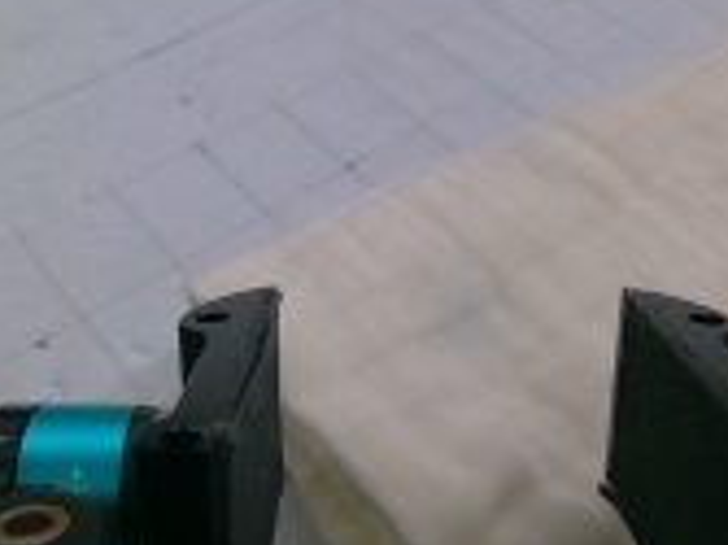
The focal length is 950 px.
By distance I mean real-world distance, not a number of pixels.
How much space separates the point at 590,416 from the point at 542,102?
0.100 metres

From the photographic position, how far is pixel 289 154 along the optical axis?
18.9 centimetres

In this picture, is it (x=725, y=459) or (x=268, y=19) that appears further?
(x=268, y=19)

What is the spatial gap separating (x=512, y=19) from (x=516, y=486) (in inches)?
5.60

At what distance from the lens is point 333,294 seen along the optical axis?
145mm

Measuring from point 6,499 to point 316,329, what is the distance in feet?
0.224

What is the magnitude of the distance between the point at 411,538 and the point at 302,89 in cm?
12.5

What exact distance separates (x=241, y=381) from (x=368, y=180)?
0.347 feet

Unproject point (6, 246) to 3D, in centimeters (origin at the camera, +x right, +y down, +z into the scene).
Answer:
(-6.5, -0.5, 17.2)

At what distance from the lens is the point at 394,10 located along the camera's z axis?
221 millimetres

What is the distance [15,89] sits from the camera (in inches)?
7.94

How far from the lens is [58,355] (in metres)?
0.157

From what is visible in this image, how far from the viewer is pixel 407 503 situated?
10.1 centimetres

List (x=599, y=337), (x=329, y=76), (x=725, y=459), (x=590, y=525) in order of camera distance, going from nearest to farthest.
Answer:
(x=725, y=459), (x=590, y=525), (x=599, y=337), (x=329, y=76)

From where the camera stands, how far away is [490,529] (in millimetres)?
99

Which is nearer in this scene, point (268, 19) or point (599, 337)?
point (599, 337)

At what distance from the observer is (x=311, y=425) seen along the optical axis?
116 millimetres

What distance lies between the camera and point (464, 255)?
0.155 m

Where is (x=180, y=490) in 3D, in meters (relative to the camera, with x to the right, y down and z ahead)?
(-0.014, 0.017, 0.072)

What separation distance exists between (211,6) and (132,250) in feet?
0.249

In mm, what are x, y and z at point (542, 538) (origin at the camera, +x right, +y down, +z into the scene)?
(19, 28, 99)

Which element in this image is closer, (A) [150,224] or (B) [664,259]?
(B) [664,259]

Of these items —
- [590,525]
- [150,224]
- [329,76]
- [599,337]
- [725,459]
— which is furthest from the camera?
[329,76]
